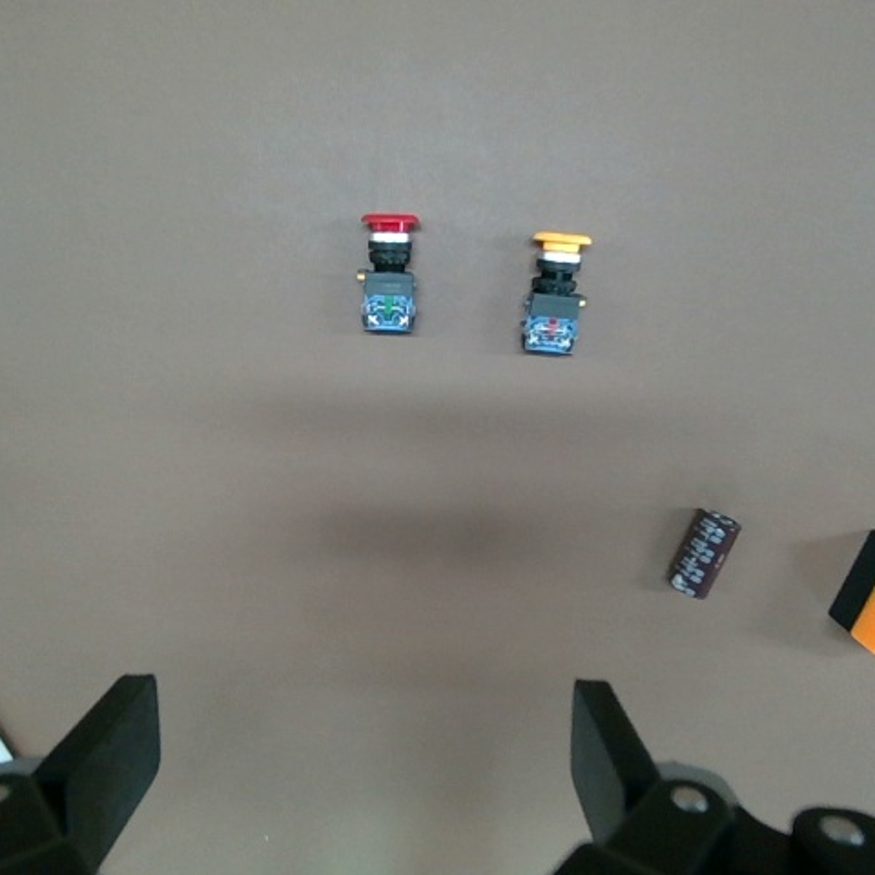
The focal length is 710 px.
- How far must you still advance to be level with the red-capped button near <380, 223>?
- 323 mm ahead.
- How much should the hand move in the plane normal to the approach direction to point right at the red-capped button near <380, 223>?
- Move the gripper 11 mm left and 167 mm up.
